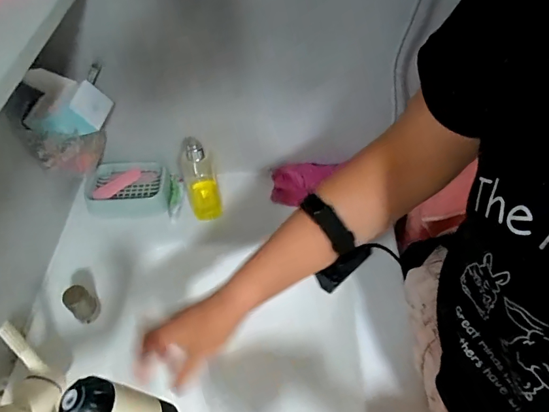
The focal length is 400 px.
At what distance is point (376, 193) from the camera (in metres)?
0.40

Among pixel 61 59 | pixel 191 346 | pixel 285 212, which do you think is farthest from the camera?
pixel 285 212

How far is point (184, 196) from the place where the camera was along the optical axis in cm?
65.4

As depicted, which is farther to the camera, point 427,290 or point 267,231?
point 267,231

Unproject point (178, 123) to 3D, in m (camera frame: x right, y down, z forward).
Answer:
(-0.174, -0.149, 0.729)

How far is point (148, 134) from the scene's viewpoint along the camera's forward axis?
0.72m

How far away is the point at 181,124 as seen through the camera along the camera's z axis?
73.3 centimetres

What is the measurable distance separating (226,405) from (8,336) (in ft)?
1.04

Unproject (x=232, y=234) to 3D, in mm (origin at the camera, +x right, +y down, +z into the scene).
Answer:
(-67, 45, 638)

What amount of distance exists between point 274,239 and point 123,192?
35.0 cm

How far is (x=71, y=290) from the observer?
50.0cm

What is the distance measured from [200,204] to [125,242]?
127 millimetres

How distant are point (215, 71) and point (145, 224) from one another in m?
0.27

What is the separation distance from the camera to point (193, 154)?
22.05 inches

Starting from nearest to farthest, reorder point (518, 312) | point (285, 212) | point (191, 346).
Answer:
point (518, 312), point (191, 346), point (285, 212)

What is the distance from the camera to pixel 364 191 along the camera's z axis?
40.1 cm

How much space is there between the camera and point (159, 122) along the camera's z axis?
0.71 metres

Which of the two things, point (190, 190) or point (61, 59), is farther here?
point (190, 190)

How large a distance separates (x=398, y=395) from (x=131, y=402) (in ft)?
1.06

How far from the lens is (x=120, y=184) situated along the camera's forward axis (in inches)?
25.69

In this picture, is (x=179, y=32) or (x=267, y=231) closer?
(x=179, y=32)

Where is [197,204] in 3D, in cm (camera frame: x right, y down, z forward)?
(-12.2, -0.3, 63.1)

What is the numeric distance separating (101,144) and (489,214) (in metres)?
0.53
